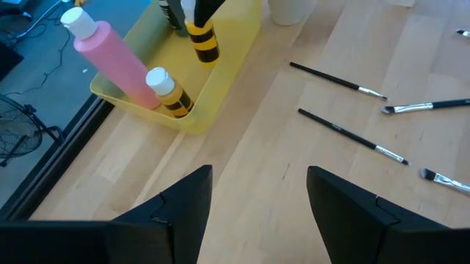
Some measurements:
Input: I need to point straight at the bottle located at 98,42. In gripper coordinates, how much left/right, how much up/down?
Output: left by 171 mm; up by 62 mm
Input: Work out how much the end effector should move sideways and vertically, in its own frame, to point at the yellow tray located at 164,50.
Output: left by 149 mm; up by 52 mm
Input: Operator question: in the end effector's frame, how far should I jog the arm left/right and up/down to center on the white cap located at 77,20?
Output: left by 184 mm; up by 84 mm
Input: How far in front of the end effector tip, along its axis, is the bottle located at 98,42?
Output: approximately 195 mm
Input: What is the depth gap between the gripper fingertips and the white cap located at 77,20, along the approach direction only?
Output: approximately 185 mm
